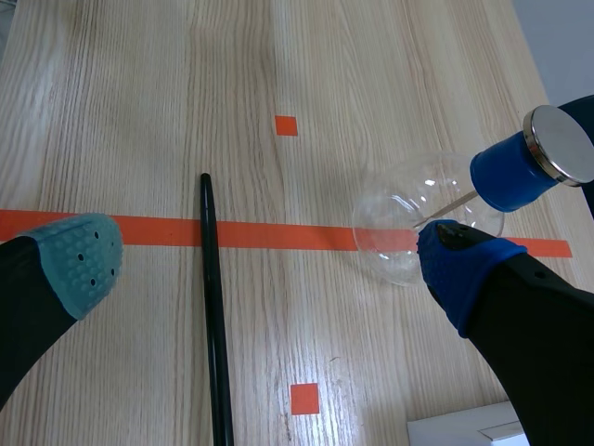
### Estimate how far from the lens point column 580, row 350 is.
The camera is separated from point column 580, row 350 by 6.1 cm.

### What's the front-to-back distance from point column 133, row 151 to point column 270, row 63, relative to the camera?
Taking point column 133, row 151 as the reference, point column 270, row 63 is farther away by 7.4 cm.

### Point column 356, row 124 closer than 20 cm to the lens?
No.

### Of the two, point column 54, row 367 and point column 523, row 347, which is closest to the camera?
Of point column 54, row 367 and point column 523, row 347, the camera is closer to point column 523, row 347.

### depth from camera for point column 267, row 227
Point column 267, row 227 lies at roughly 27.8 cm from the camera.

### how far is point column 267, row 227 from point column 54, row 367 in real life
The actual distance between point column 54, row 367 and point column 267, row 227 is close to 15.7 cm.

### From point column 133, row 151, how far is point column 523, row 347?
In the real scene, point column 133, row 151 and point column 523, row 347 are separated by 26.2 cm, point to point.

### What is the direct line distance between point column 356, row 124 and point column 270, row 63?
The distance of point column 356, row 124 from point column 270, row 63 is about 9.8 cm.

